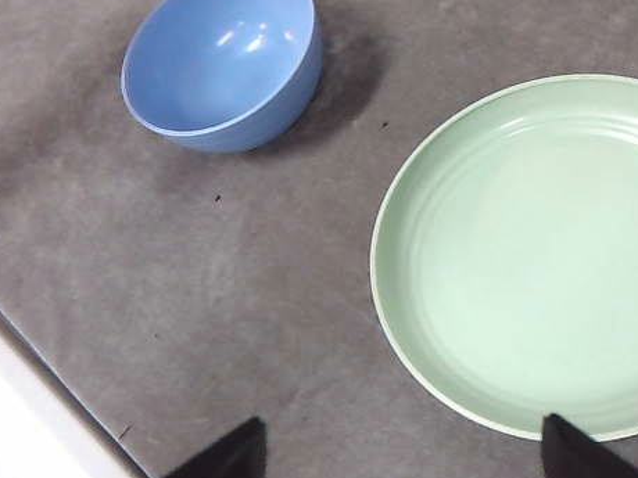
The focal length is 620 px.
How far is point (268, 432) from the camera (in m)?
0.345
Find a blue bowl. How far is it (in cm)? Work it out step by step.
Pixel: (221, 67)
Endpoints: (125, 56), (321, 56)
Size in the image = 321 − 125 = 196 px
Actual size ≈ 12.9 cm
Depth = focal length × actual size ÷ size in the image = 620 × 12.9 ÷ 196 = 40.8 cm
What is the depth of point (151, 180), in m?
0.440
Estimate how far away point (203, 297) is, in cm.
39.0
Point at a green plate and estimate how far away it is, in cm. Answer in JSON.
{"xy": [579, 245], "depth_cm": 33.1}
